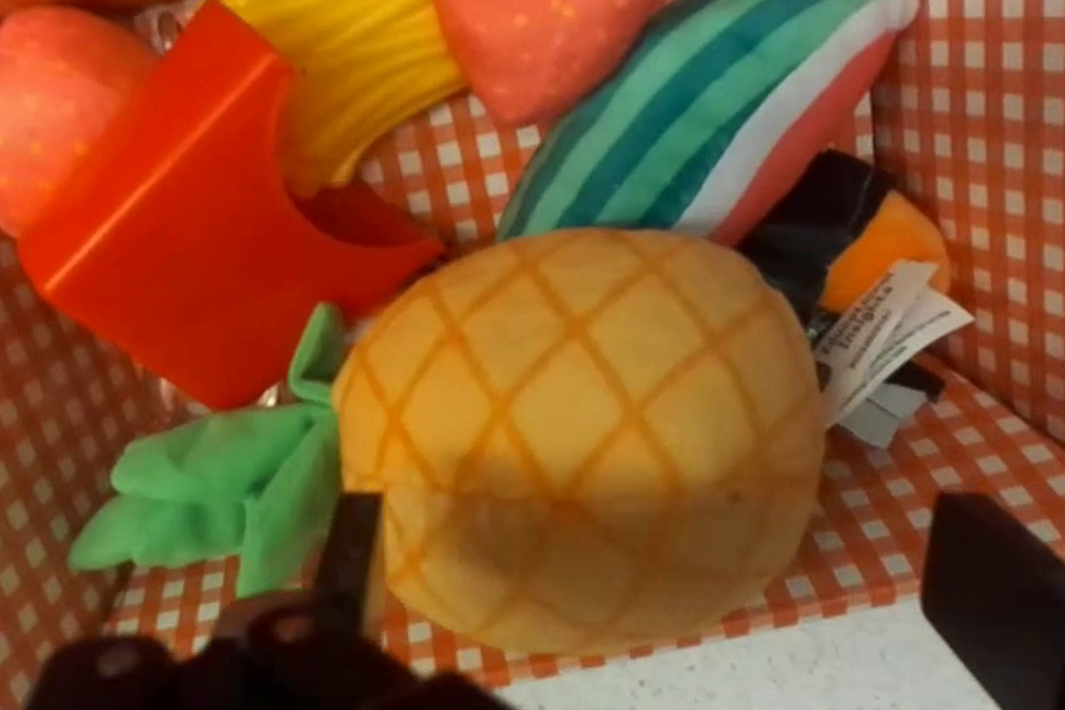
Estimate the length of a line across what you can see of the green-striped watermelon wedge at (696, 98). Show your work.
Physical size ≈ 4.5 cm
Edge pixels: (636, 41), (788, 186)
Size in the image = √((788 - 636)² + (186 - 41)²) = 210 px
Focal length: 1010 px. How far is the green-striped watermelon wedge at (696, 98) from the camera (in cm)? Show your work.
Depth = focal length · physical size / size in the image = 1010 · 4.5 / 210 = 21.6 cm
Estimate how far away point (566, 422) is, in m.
0.167
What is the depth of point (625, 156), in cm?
21.2
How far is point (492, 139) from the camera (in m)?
0.257
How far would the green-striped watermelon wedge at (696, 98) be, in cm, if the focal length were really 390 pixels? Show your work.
Depth = focal length · physical size / size in the image = 390 · 4.5 / 210 = 8.4 cm
